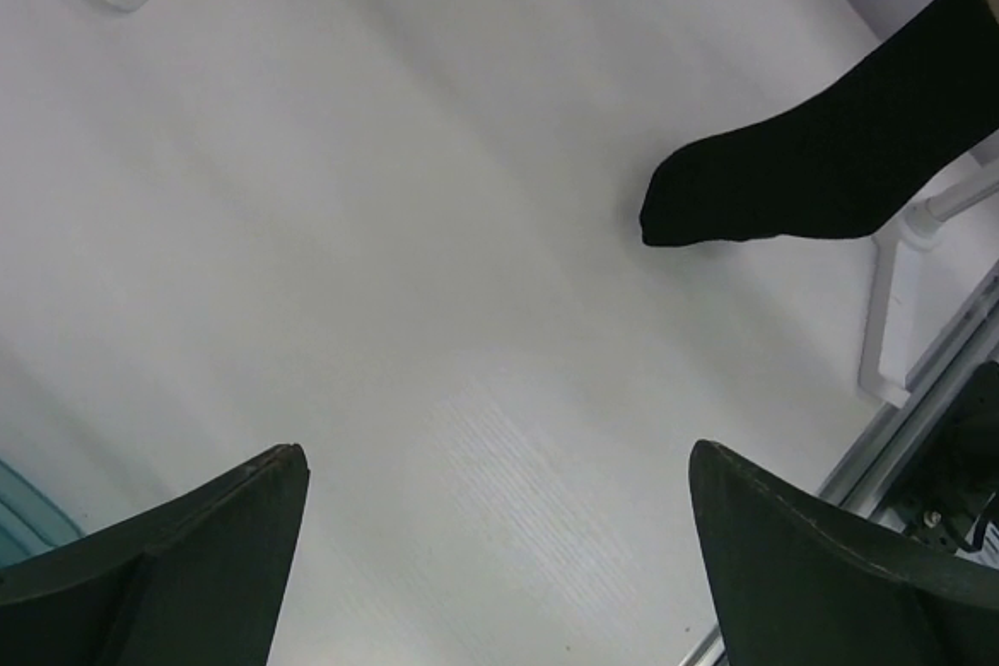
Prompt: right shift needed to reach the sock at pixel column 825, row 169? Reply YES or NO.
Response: YES

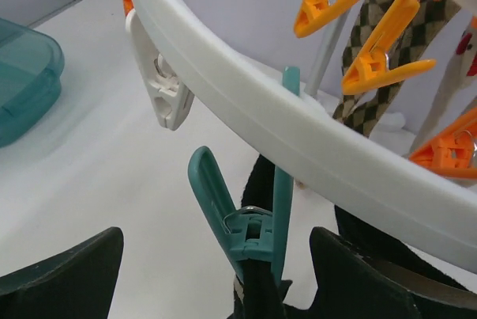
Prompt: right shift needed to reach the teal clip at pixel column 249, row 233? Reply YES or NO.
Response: YES

